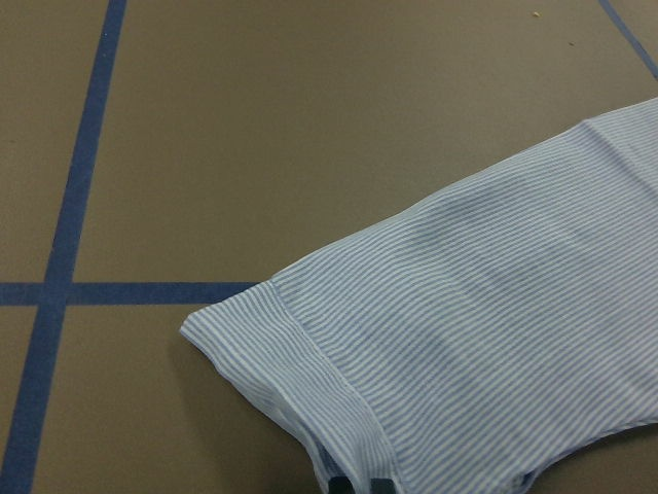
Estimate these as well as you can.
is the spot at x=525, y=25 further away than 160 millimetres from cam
yep
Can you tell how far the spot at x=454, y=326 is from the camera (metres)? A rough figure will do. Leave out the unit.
0.20
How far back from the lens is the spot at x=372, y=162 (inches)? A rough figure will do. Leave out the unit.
10
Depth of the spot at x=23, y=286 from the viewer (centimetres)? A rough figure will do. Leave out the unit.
18
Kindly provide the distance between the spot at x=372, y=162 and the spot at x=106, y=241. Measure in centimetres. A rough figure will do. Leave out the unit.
14
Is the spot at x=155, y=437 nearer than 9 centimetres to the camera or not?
nope
